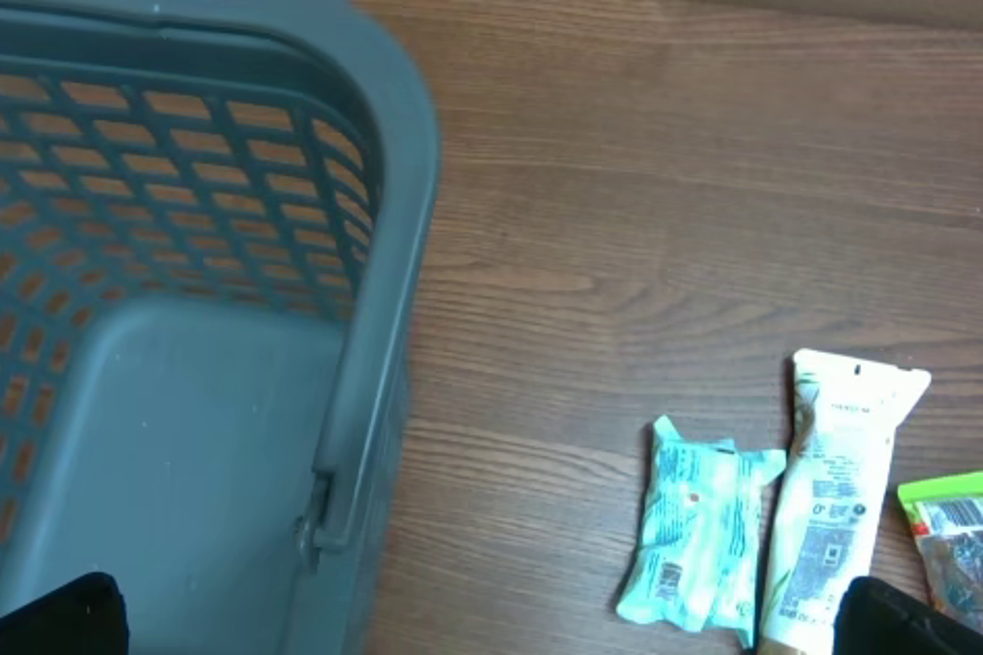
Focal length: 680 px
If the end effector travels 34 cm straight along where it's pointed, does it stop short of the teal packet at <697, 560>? No
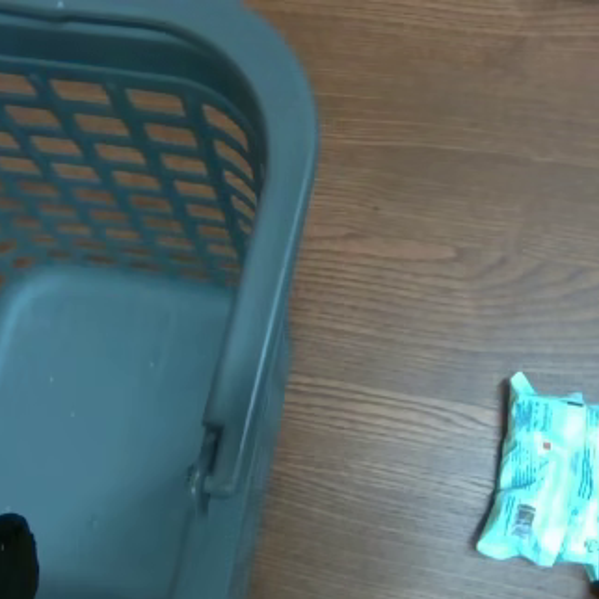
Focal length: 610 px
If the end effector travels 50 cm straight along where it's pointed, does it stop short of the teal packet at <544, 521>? No
